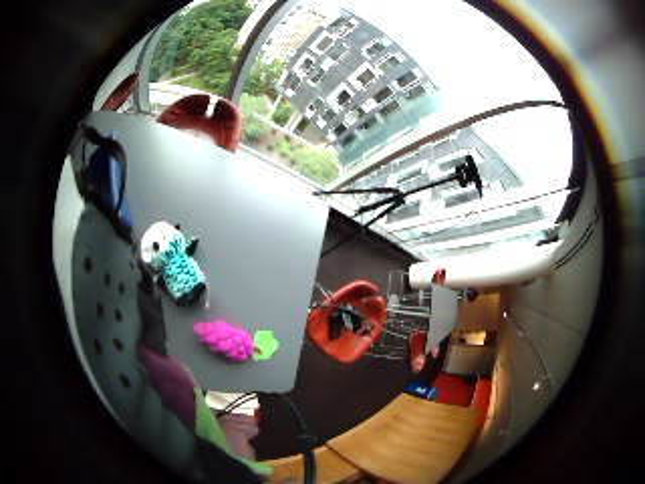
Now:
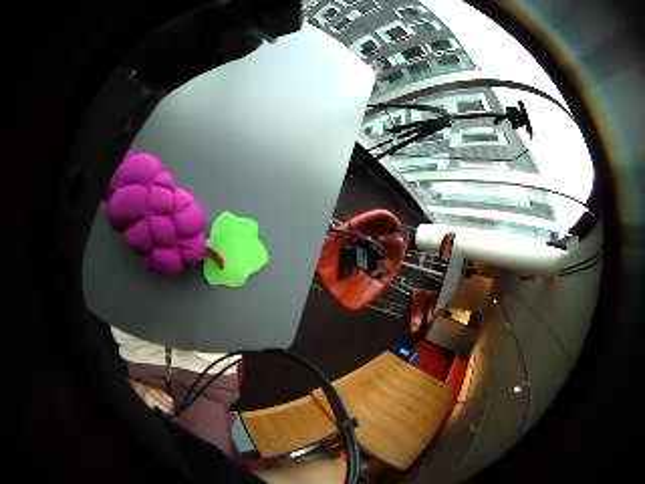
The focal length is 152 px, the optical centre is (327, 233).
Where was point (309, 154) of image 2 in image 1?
[291, 295]
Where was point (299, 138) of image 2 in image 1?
[285, 289]
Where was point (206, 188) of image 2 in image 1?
[251, 323]
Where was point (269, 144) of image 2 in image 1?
[272, 298]
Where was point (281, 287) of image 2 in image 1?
[286, 356]
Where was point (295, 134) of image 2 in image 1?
[283, 288]
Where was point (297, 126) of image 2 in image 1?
[283, 283]
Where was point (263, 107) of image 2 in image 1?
[266, 280]
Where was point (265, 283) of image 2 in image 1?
[279, 355]
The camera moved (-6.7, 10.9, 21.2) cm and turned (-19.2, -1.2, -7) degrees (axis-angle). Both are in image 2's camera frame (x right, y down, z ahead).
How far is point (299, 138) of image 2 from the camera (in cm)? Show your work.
Match in image 1: (285, 289)
Lens distortion: too large to triangulate
Estimated depth ≈ 15.1 cm
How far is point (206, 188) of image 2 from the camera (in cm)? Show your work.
Match in image 1: (251, 323)
Lens distortion: too large to triangulate
Estimated depth ≈ 10.6 cm
